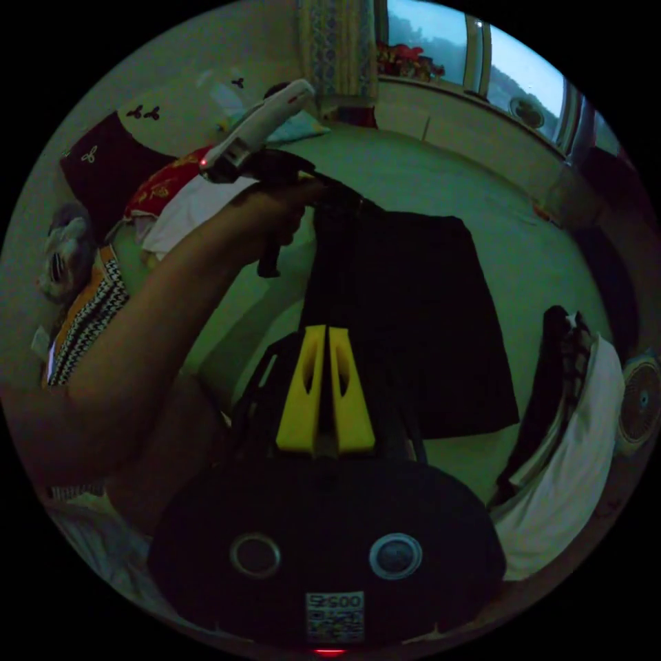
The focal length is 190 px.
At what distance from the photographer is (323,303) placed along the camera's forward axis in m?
0.332

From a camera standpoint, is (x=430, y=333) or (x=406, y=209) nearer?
(x=430, y=333)

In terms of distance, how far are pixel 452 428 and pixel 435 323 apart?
0.588ft

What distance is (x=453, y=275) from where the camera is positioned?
33.0 centimetres

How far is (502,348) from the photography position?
28.5cm

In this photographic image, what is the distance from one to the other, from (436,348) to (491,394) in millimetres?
138

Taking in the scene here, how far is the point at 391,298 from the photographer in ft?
1.074

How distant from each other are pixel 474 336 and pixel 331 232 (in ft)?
1.158

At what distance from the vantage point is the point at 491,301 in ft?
1.030

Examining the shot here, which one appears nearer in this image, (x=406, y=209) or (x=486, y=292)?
(x=486, y=292)

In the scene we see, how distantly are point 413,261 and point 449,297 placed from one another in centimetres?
9.9

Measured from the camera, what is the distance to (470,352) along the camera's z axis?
0.943 ft

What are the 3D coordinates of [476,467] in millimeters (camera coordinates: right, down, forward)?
(244, 222, 226)

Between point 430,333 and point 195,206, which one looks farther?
point 195,206

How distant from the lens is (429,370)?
0.935 feet

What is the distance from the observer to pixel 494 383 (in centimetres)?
26.6

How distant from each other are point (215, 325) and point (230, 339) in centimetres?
5.4

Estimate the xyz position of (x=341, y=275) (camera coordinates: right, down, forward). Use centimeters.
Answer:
(1.9, -11.3, 34.8)

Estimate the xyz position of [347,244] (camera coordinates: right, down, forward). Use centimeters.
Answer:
(3.1, -18.4, 36.6)

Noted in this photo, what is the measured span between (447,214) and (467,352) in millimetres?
435

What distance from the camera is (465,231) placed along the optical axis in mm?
361
